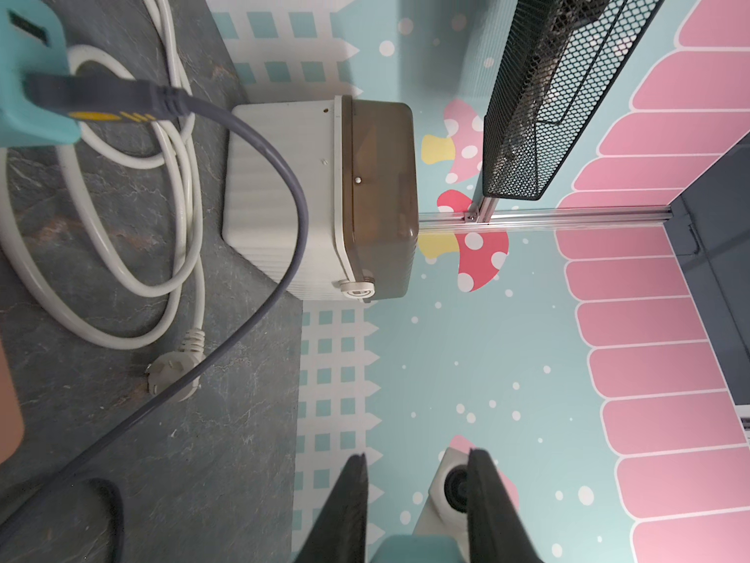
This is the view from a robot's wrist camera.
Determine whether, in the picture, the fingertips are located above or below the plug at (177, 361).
below
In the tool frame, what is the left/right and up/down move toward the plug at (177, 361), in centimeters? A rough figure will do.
left 17 centimetres, then down 7 centimetres
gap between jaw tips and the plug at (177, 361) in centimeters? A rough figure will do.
roughly 23 centimetres
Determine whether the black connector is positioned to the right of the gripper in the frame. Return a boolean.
false
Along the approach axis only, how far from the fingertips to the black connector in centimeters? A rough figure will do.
roughly 5 centimetres
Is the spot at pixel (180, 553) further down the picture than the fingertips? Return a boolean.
true
